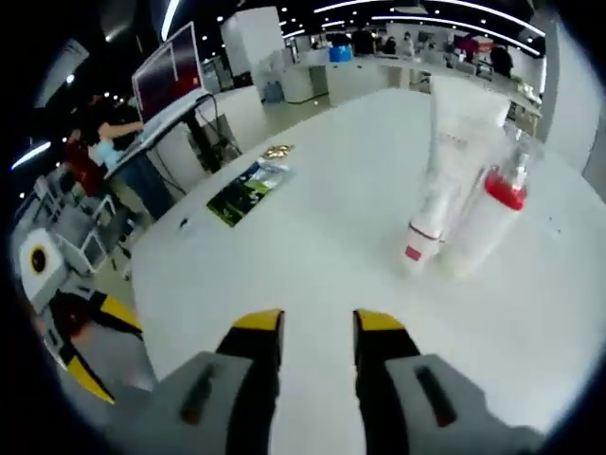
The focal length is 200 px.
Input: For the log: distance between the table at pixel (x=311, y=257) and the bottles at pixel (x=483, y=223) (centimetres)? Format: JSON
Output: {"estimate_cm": 18.6}
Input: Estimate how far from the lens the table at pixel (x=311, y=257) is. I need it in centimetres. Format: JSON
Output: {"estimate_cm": 23.5}
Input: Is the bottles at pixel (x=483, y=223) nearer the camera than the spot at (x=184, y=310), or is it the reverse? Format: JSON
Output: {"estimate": "bottles at pixel (x=483, y=223)"}
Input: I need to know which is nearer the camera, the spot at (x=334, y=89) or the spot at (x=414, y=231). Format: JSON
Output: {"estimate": "spot at (x=414, y=231)"}
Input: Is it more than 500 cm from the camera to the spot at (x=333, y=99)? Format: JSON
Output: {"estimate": false}
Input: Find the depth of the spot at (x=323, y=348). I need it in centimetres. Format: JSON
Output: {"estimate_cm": 16.4}
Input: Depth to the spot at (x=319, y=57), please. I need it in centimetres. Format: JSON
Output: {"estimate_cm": 233.5}
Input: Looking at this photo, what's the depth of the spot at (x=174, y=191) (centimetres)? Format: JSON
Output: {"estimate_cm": 137.4}
